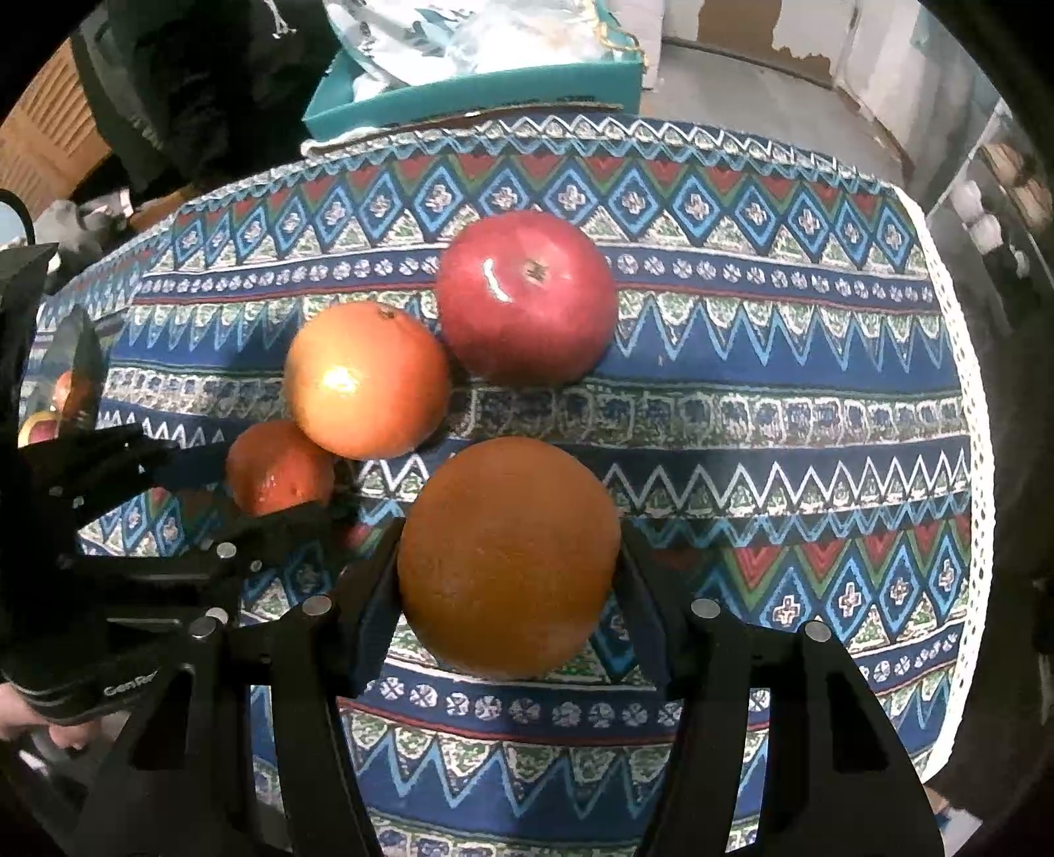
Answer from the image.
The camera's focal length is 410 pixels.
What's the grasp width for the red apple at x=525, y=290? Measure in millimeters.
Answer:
about 67 millimeters
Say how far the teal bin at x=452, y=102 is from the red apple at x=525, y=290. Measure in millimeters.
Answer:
about 324 millimeters
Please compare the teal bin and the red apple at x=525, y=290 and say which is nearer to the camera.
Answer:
the red apple
